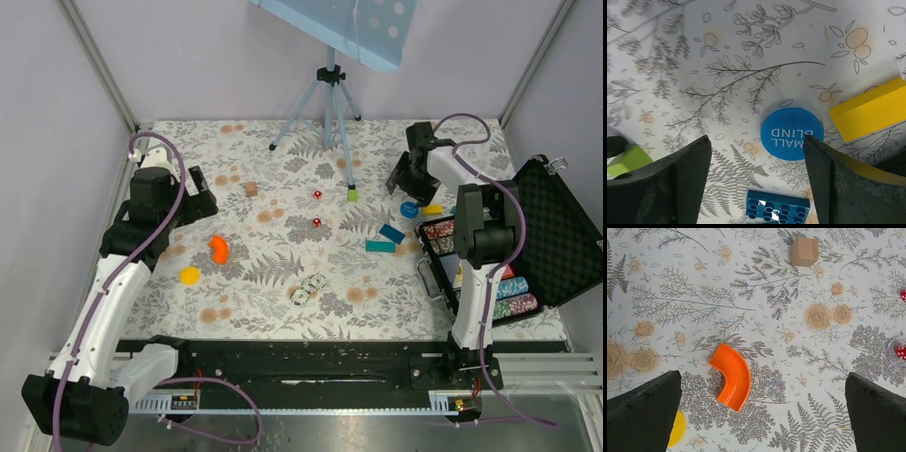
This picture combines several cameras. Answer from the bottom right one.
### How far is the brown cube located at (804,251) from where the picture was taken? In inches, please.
14.6 in.

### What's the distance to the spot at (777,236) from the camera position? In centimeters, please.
39.6 cm.

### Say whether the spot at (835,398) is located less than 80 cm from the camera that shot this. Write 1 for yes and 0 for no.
1

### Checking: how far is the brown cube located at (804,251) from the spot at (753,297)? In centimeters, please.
9.3 cm.

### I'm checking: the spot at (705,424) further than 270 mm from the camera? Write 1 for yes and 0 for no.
1

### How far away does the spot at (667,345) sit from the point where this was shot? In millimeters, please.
348 mm.

